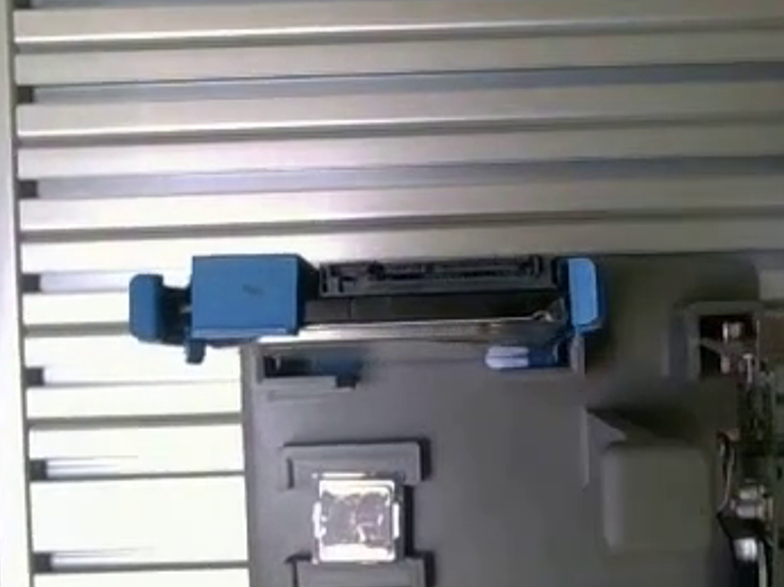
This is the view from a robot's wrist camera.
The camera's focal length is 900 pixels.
For a two-finger grasp, how wide is the small square silver processor chip? Give it in cm.
=> Close to 3.5 cm.
How far does the camera sit from the small square silver processor chip? Give it in cm.
=> Depth: 35.9 cm.
